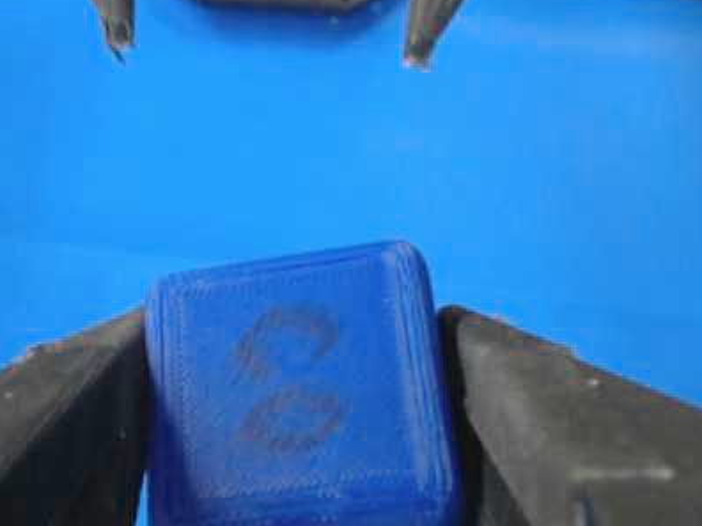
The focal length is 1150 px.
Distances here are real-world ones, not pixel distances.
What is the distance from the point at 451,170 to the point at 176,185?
142mm

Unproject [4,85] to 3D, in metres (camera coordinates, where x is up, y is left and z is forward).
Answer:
(0.092, 0.180, 0.596)

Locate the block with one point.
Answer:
[305, 424]

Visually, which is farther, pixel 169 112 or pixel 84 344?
pixel 169 112

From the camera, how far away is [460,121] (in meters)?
0.625

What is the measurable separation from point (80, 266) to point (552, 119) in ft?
0.879

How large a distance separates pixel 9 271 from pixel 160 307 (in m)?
0.404

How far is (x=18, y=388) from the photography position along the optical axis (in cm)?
11.4

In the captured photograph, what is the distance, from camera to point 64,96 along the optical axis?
0.599 metres

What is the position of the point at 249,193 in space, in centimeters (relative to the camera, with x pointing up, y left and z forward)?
(3.5, 5.1, 57.5)

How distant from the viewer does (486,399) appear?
0.124 meters

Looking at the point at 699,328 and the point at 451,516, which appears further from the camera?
the point at 699,328

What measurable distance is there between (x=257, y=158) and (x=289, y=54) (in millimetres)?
82

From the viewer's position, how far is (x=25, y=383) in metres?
0.116

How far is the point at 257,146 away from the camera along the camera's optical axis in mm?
597

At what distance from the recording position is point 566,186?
603mm

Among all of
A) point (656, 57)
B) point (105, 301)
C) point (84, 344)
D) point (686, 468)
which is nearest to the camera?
point (686, 468)

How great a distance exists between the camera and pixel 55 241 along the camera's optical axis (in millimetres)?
537
